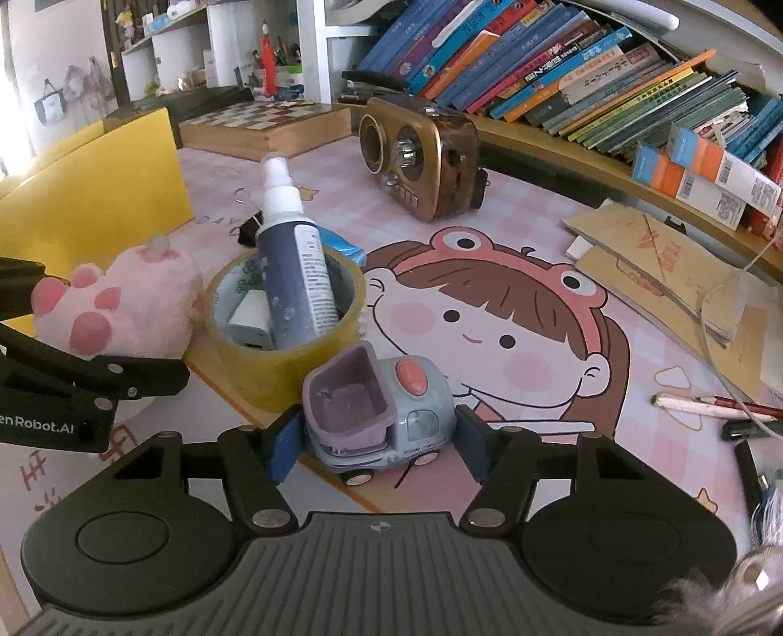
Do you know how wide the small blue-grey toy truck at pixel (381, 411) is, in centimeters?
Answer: That'd be about 5.0 centimeters.
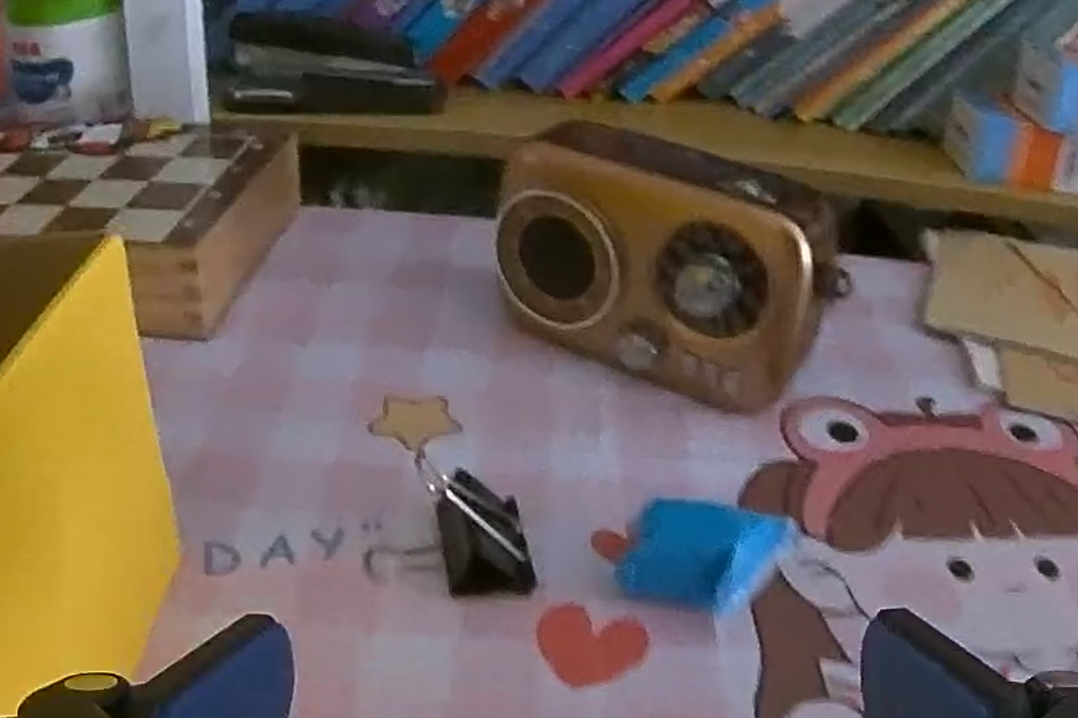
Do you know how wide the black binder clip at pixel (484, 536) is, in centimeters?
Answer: That'd be about 2.8 centimeters.
